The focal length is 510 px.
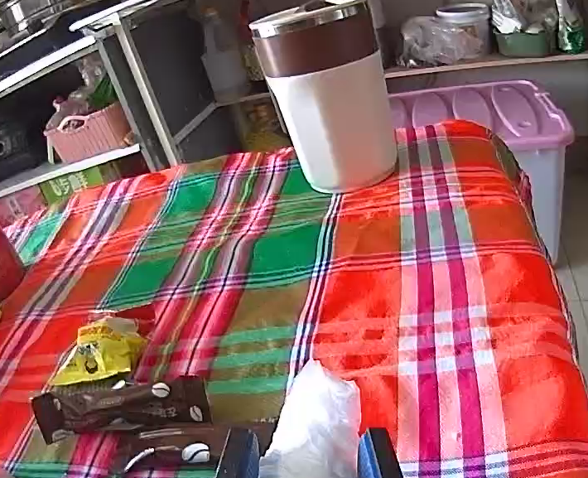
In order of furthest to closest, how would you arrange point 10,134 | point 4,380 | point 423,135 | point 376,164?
1. point 10,134
2. point 423,135
3. point 376,164
4. point 4,380

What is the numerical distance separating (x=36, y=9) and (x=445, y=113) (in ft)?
3.298

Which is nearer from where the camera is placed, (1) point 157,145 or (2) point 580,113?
(1) point 157,145

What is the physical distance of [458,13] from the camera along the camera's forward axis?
104.5 cm

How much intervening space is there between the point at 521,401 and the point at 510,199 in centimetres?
17.3

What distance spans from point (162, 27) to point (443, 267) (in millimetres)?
1067

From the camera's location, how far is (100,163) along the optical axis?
1113mm

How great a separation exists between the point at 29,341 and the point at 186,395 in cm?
18.3

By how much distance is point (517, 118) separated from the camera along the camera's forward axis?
892mm

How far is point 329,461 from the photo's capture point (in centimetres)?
11.1

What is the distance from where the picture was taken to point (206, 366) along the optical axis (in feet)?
0.823

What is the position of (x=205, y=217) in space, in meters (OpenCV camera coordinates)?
(-0.071, -0.018, 0.410)

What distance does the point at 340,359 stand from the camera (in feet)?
0.751

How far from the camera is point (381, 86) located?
353 millimetres

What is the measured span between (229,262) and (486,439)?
0.204 m

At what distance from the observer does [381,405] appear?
7.83 inches

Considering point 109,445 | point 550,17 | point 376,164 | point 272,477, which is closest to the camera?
point 272,477

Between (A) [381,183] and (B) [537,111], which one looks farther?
(B) [537,111]

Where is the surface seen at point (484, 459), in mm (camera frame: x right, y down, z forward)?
(70, 79, 165)

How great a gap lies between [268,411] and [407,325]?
7.6 centimetres

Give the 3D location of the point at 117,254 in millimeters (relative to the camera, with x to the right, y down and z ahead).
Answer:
(-144, 10, 400)

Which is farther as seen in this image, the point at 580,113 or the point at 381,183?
the point at 580,113

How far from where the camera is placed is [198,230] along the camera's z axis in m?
0.389
